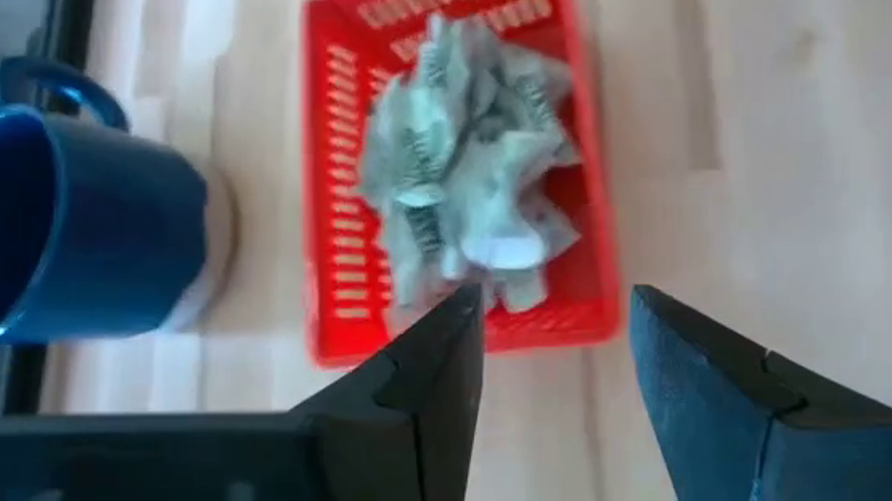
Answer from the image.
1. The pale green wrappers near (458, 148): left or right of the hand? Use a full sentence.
To reach the pale green wrappers near (458, 148), the hand has to go left.
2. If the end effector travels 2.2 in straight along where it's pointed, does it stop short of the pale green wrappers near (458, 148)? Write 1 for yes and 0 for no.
1
